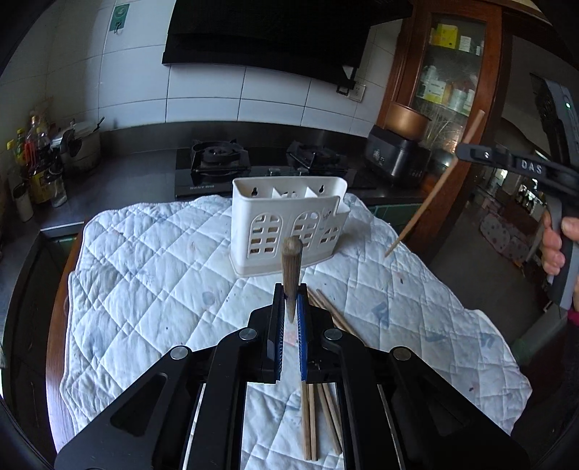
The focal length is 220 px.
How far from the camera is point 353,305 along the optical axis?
0.34 meters

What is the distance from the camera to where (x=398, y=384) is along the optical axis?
50 mm

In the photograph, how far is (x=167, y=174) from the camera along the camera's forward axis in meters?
0.62

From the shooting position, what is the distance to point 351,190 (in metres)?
0.79

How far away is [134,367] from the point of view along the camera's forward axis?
7.25 inches

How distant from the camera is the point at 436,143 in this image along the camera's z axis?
0.96 metres

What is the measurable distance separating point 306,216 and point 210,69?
2.760ft

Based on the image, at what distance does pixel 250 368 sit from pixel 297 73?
1056 millimetres

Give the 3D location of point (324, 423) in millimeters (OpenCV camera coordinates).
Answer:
(37, 218, 186)

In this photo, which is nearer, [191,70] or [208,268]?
[208,268]

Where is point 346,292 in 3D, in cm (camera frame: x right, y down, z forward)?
(9.3, 10.0, 36.6)

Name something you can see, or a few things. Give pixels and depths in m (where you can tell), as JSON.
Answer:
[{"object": "white utensil holder", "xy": [289, 224], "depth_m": 0.316}, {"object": "quilted white cloth", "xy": [152, 274], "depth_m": 0.304}, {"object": "wooden cabinet", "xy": [449, 72], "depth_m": 0.739}, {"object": "wooden chopstick", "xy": [291, 267]}]

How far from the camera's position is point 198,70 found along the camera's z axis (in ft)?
2.22

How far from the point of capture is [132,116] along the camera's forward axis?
0.67 meters

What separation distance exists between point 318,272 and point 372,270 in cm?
11.8

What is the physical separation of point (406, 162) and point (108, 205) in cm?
111.4

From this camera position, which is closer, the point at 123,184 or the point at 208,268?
the point at 208,268

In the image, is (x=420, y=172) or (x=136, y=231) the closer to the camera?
(x=136, y=231)
